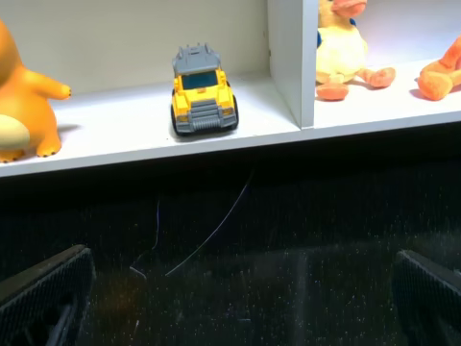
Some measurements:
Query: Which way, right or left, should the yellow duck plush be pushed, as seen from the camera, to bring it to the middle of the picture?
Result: left
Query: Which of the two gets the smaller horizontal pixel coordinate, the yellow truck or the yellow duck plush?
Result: the yellow truck
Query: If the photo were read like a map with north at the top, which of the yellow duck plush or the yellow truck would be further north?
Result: the yellow duck plush
